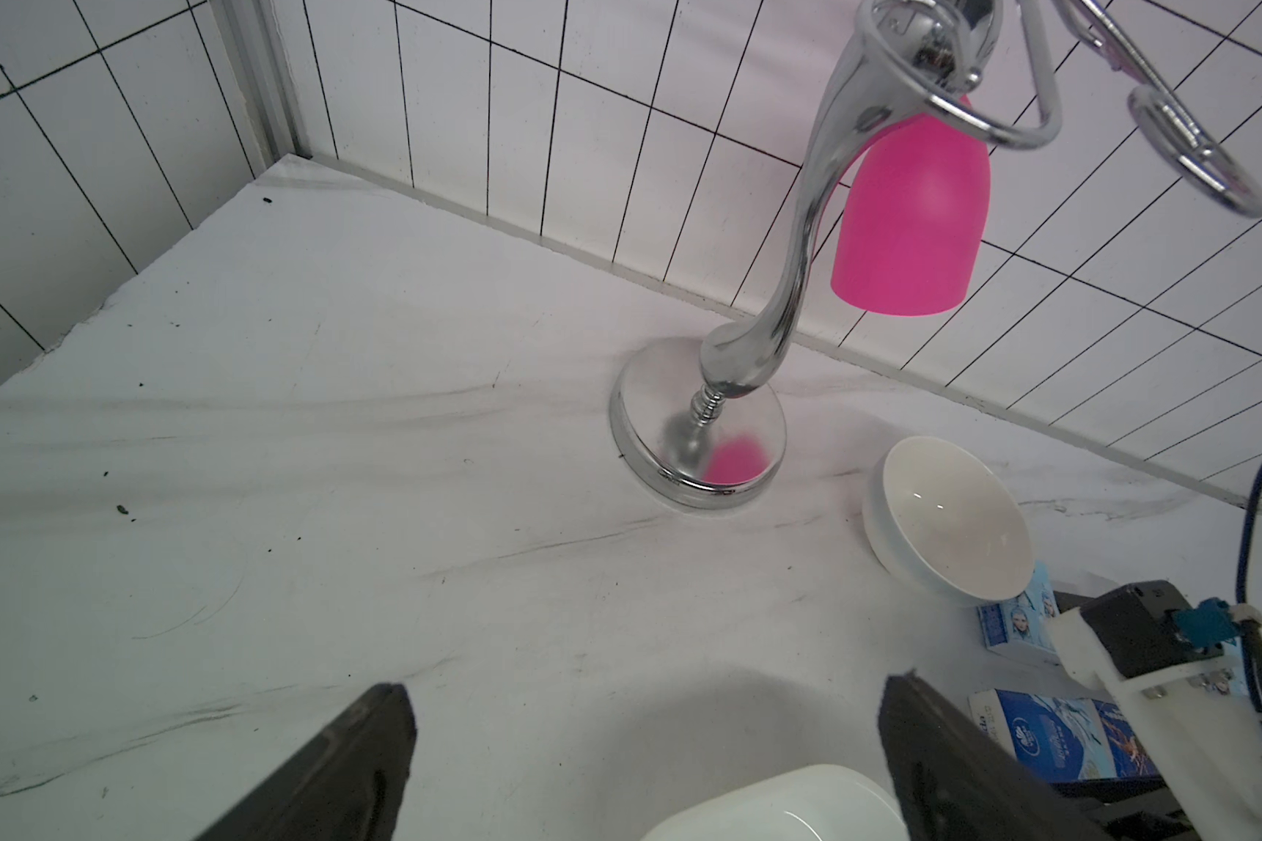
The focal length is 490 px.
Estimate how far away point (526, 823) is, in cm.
24.7
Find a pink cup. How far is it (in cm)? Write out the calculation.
Position in the image: (908, 223)
Opposite edges: (847, 199), (981, 236)
Size in the image = √((981 - 847)² + (236 - 199)²) = 139 px
True size ≈ 7.5 cm
Distance = focal length × true size / size in the image = 490 × 7.5 / 139 = 26.4 cm
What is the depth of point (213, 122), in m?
0.41
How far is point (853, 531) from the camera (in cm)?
39.4
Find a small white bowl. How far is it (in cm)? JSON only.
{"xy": [947, 528], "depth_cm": 39.1}
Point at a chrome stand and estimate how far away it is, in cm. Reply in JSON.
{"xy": [700, 435], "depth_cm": 37.9}
